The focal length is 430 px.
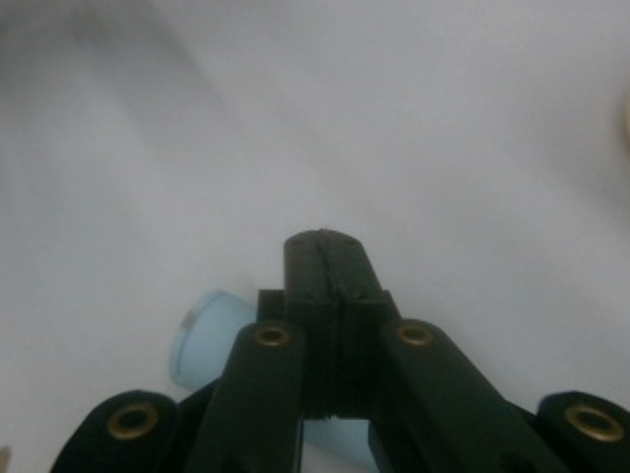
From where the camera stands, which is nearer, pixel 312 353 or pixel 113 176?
pixel 312 353

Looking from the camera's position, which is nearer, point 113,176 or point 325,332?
point 325,332

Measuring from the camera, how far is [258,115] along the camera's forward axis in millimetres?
211

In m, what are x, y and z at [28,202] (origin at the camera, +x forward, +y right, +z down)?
(0.178, -0.126, -0.015)

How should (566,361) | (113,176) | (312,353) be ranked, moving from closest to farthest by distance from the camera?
(312,353), (566,361), (113,176)

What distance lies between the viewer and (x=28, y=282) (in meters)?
0.158

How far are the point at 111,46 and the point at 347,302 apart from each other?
0.766 ft

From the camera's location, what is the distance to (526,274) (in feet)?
0.550

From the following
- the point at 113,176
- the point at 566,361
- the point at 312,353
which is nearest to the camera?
the point at 312,353

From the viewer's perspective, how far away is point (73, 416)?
0.437 ft

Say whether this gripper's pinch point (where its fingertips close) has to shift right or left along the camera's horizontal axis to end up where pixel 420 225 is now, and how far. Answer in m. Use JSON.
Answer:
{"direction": "right", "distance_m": 0.043}

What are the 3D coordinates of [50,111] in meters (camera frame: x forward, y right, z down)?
(0.208, -0.136, -0.064)

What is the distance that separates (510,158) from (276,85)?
4.68 inches

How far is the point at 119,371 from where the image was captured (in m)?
0.142

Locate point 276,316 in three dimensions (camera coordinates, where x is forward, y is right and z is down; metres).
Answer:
(0.087, -0.008, 0.016)

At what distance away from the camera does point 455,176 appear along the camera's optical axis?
0.631ft

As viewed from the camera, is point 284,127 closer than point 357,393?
No

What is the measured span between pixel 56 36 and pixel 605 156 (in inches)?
11.73

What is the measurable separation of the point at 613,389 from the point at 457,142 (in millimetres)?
113

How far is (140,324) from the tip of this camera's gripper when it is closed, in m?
0.078

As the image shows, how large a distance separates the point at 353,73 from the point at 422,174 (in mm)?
74

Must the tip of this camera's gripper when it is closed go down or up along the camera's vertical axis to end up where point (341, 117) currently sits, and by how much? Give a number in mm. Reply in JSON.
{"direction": "up", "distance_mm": 65}

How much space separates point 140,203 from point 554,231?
0.171 metres

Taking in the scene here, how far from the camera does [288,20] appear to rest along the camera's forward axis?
0.254m

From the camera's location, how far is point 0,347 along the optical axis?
0.144 meters

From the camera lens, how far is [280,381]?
63 mm

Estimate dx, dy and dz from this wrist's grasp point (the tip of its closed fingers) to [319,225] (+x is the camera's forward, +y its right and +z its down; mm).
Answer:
(64, 2, -11)
